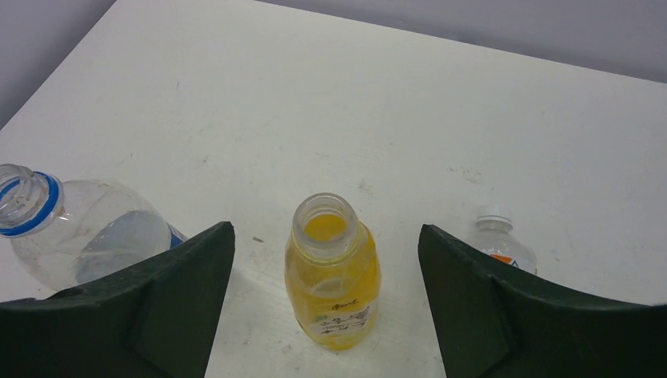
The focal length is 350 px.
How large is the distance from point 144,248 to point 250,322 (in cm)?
16.5

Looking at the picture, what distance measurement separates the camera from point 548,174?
1.270ft

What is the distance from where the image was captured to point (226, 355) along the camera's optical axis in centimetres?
32.3

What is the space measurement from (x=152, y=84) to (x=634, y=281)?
60.7 cm

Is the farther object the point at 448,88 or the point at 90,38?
the point at 90,38

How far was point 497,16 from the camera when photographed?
441 mm

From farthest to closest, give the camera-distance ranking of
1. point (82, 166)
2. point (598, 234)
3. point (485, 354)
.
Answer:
point (82, 166), point (598, 234), point (485, 354)

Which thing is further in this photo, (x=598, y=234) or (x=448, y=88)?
(x=448, y=88)

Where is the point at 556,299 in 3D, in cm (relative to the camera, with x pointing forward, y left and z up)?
(7.0, -4.5, -2.2)

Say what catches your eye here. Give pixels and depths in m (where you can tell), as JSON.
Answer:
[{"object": "water bottle", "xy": [502, 240]}, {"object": "Pepsi bottle", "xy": [68, 237], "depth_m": 0.163}, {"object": "white cap", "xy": [494, 214]}, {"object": "yellow juice bottle", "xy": [332, 276]}]

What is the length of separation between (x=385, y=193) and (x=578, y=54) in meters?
0.323

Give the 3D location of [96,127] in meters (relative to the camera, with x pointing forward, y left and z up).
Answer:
(0.450, 0.310, 0.081)

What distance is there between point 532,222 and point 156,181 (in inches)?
16.68

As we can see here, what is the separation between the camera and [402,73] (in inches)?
18.24

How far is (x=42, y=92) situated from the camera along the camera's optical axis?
48.0 cm

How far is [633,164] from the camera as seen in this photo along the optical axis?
1.270 ft

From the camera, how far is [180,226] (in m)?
0.383

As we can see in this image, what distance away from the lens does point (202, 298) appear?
0.371ft
